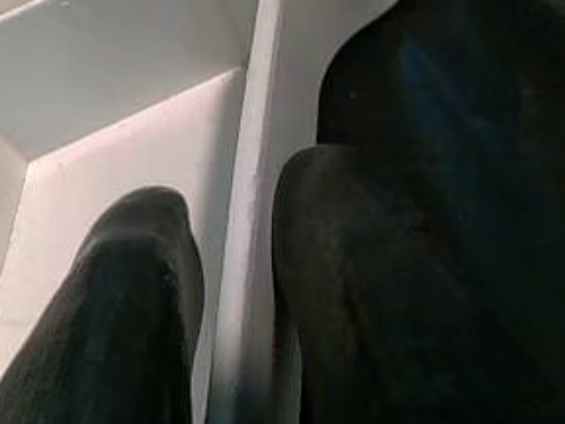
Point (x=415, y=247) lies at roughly 8 cm from the camera.
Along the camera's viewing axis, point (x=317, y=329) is 7 cm out.
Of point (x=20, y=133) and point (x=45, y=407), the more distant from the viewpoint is point (x=20, y=133).
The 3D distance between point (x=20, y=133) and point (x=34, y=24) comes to 3 cm.
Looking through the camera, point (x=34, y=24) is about 12 cm away.
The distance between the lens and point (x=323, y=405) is 7 cm.
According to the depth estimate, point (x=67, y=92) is 13 cm from the camera.
